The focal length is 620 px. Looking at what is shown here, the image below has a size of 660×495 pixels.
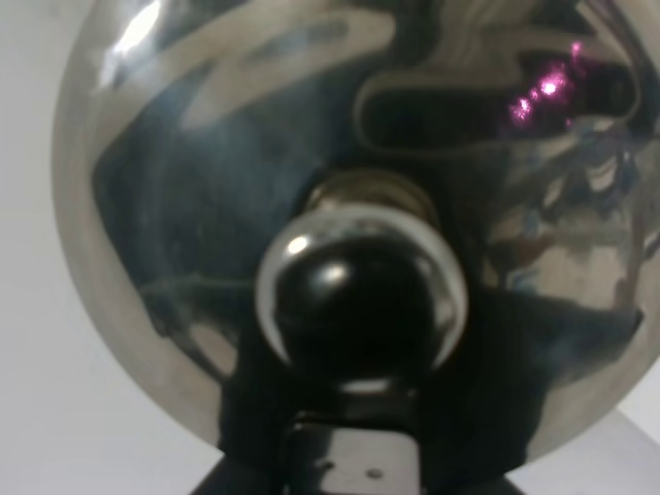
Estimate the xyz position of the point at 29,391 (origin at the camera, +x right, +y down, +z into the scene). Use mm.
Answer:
(-188, 86, 388)

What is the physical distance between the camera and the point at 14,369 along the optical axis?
0.384m

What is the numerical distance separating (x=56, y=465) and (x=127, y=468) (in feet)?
0.143

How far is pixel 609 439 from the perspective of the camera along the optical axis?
0.418 meters

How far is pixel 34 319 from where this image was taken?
38.2 cm

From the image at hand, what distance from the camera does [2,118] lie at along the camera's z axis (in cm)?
35.6

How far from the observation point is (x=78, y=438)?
39.8 centimetres

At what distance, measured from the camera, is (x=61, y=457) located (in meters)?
0.396

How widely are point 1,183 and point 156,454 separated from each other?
0.190 metres

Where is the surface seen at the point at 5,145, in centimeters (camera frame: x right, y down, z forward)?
(-18.8, -6.0, 36.0)

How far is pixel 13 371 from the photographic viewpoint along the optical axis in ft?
1.259

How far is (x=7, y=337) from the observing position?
37.9cm

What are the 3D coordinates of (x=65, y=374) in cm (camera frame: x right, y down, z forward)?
(-16.8, 7.7, 39.3)

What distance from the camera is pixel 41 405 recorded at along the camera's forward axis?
15.37 inches
